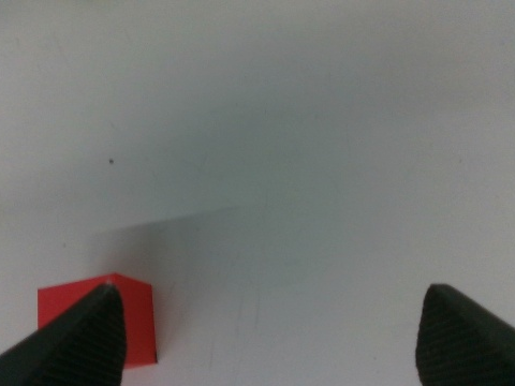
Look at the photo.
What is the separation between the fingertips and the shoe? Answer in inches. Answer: This photo doesn't show any shoe.
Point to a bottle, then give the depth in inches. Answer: I can't answer that: there isn't a bottle in the photo.
